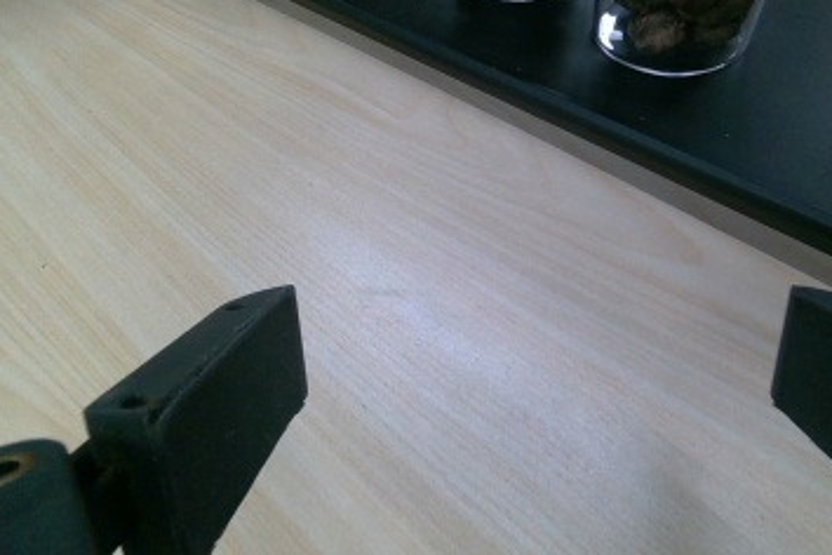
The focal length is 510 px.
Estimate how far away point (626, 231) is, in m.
0.170
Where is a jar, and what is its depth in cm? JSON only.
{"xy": [671, 31], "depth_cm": 18.7}
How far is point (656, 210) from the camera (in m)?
0.174
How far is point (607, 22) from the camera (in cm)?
20.2
